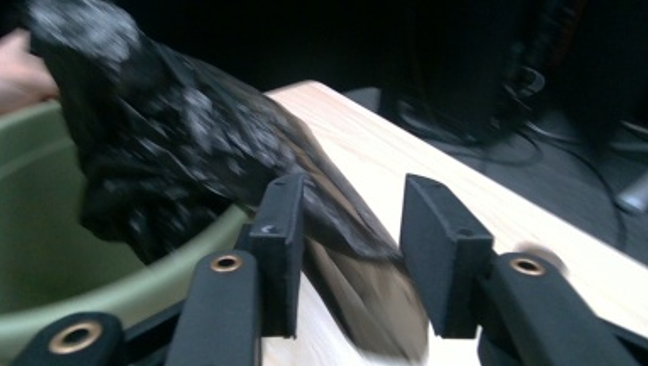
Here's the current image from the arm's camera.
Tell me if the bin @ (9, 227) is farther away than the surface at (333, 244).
Yes

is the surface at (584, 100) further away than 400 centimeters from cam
No

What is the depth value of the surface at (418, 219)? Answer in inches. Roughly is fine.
About 4 inches.

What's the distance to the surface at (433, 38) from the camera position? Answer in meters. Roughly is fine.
It's 1.55 meters away.

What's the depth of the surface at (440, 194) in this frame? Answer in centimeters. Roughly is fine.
I'd say 9 centimeters.

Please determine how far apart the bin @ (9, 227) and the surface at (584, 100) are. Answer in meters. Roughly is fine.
I get 2.00 meters.

